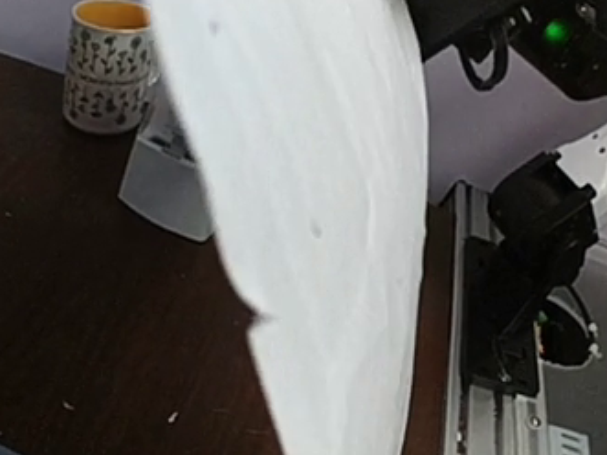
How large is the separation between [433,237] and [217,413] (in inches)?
12.61

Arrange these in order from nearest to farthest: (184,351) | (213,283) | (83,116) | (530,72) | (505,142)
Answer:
(184,351) < (213,283) < (83,116) < (530,72) < (505,142)

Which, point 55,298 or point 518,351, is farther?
point 518,351

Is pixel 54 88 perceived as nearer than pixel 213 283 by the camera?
No

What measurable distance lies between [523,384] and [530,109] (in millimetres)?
338

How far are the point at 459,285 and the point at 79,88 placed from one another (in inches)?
16.29

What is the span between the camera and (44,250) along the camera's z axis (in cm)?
46.4

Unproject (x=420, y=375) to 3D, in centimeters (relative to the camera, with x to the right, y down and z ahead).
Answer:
(9.1, 11.6, 46.8)

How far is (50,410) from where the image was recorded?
0.36 meters

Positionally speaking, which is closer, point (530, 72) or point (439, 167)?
point (530, 72)

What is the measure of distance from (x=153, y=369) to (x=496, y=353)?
0.28 metres

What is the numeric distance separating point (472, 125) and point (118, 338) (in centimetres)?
46.9

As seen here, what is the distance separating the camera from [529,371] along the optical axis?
0.49m

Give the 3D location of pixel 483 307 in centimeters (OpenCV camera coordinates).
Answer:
(16.0, 7.1, 53.2)

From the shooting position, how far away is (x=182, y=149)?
499 mm

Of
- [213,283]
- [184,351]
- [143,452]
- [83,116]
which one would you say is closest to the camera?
[143,452]

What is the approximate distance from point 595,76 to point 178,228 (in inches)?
13.74

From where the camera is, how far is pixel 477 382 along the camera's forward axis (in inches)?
18.60

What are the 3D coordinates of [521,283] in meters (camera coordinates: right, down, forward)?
(0.183, 0.047, 0.496)

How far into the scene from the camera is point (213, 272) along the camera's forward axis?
500 millimetres

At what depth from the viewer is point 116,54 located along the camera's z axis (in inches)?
21.62

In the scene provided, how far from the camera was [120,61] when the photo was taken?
555 millimetres

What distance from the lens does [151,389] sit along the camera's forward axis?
0.40 m
